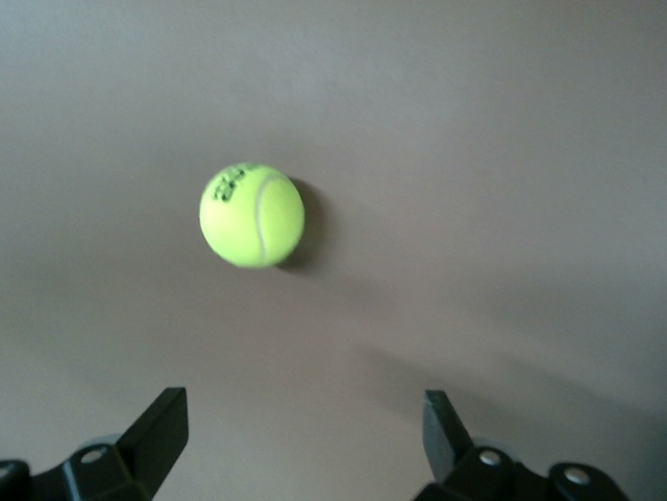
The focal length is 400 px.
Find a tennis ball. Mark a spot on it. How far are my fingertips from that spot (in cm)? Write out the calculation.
Where the fingertips would meet: at (309, 399), depth ≈ 16.4 cm
Tennis ball: at (251, 208), depth ≈ 23.2 cm
Forward = object depth − fingertip depth = 23.2 − 16.4 = 6.8 cm
Right of the fingertips ≈ -3.8 cm
Down from the fingertips ≈ -8.5 cm
Total distance = √(forward² + right² + down²) = √(6.8² + (-3.8)² + (-8.5)²) = 11.5 cm
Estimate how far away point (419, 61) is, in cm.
24.2
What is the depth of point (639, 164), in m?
0.215
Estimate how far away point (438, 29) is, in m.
0.235
